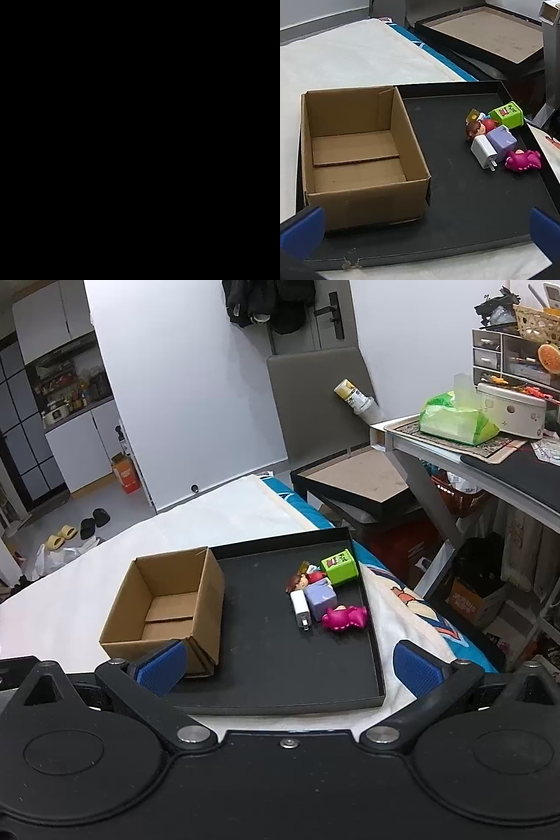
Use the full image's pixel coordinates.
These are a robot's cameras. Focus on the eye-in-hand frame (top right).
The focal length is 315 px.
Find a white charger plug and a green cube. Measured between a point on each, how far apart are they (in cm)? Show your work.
White charger plug: pixel (482, 152), depth ≈ 52.6 cm
Green cube: pixel (506, 114), depth ≈ 57.1 cm
Gap across the image ≈ 8.6 cm
Depth gap = 57.1 − 52.6 = 4.5 cm
Distance = √(gap across the image² + depth gap²) = √(8.6² + 4.5²) = 9.7 cm
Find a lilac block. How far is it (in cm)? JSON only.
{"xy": [501, 141], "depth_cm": 52.7}
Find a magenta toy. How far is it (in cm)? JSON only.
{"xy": [523, 160], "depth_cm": 52.1}
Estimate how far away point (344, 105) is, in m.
0.49
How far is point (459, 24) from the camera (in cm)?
100.9
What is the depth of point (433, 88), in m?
0.64
